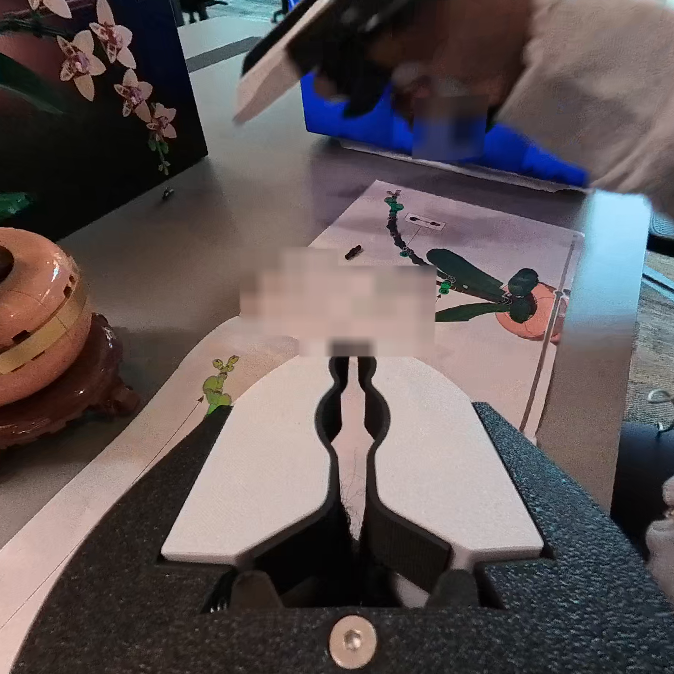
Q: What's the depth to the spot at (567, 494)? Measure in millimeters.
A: roughly 69mm
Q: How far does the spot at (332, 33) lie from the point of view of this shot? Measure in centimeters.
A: roughly 20.1cm
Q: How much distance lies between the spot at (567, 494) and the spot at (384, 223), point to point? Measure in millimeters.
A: roughly 271mm
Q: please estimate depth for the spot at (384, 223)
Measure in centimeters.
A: roughly 31.4cm
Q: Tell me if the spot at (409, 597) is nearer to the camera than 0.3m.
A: yes
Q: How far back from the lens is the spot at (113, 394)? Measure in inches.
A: roughly 7.4in
